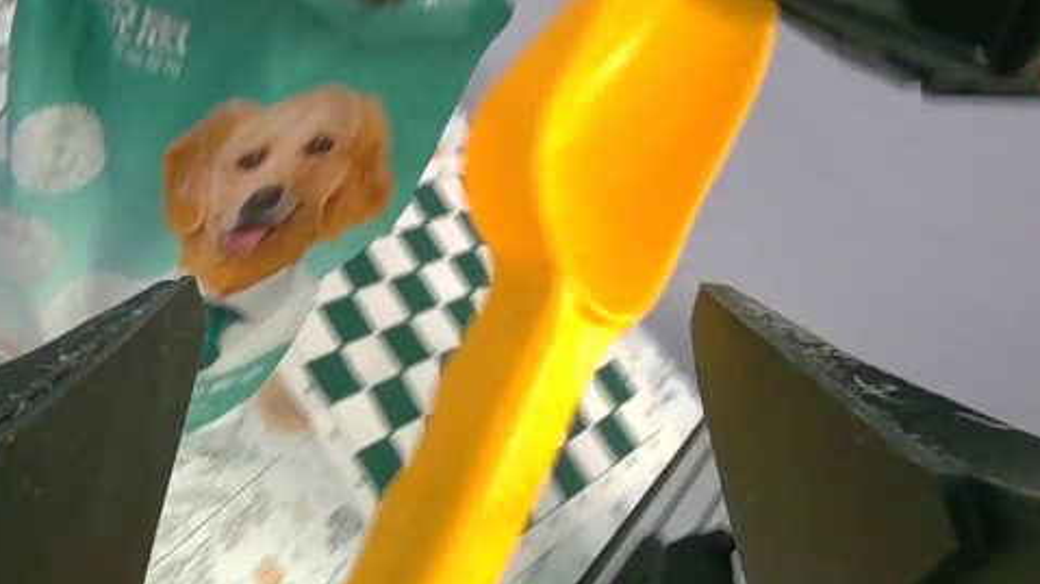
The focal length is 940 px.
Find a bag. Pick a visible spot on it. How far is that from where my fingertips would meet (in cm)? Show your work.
Where the fingertips would meet: at (442, 299), depth ≈ 14.9 cm
Bag: at (263, 7), depth ≈ 34.0 cm
Forward = object depth - fingertip depth = 34.0 - 14.9 = 19.1 cm
Right of the fingertips ≈ -6.8 cm
Down from the fingertips ≈ -8.2 cm
Total distance = sqrt(forward^2 + right^2 + down^2) = sqrt(19.1^2 + (-6.8)^2 + (-8.2)^2) = 21.9 cm
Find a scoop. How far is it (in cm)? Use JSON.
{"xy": [609, 118], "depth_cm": 21.4}
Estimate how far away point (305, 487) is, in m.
0.623
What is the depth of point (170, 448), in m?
0.137
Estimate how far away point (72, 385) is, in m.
0.100
